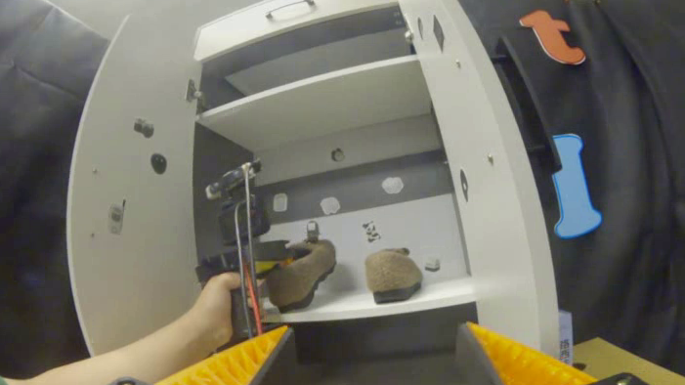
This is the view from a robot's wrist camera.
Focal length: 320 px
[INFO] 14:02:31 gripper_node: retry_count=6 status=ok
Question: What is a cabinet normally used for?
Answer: It is normally used for storing things.

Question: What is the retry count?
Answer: 6 retries

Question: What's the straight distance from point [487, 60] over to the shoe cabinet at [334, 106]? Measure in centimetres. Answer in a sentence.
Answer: In the real scene, point [487, 60] and the shoe cabinet at [334, 106] are separated by 51.4 cm, point to point.

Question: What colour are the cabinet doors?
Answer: The cabinet doors are white.

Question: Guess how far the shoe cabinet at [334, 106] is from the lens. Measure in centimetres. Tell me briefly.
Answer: The depth of the shoe cabinet at [334, 106] is 68.0 cm.

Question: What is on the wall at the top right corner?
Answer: It is an orange cutout shaped like the letter t.

